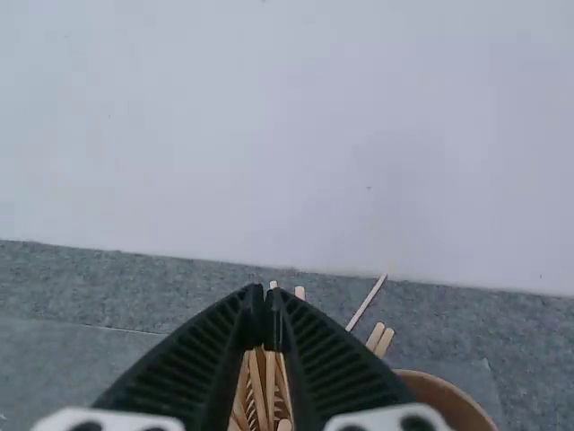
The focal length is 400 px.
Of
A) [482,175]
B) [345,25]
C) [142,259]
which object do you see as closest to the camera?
[345,25]

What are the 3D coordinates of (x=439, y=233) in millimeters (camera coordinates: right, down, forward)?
(158, 20, 447)

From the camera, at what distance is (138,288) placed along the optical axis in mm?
447

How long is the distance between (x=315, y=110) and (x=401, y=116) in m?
0.077

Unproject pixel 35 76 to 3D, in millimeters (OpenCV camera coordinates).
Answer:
(-233, -124, 362)

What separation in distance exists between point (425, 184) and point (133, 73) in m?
0.292

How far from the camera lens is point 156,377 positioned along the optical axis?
0.084 meters

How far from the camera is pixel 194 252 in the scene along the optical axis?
0.491 meters

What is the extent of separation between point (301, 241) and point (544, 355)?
0.926ft

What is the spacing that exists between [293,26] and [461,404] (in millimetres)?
283

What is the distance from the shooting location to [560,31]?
30.6cm

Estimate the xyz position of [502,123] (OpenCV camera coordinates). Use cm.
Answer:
(18.2, -8.2, 35.8)

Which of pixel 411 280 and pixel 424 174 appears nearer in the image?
pixel 424 174

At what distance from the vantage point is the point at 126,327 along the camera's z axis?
41.1 centimetres

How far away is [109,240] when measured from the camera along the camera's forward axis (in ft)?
1.589

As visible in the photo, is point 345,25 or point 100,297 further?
point 100,297

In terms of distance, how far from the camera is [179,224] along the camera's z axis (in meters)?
0.464

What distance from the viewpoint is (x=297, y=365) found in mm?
91

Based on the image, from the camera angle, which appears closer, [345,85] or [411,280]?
[345,85]

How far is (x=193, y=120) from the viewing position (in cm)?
37.9

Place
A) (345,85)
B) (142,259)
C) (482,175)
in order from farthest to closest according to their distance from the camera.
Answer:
1. (142,259)
2. (482,175)
3. (345,85)

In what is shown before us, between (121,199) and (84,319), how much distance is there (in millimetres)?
129

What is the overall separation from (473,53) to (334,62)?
0.357 ft
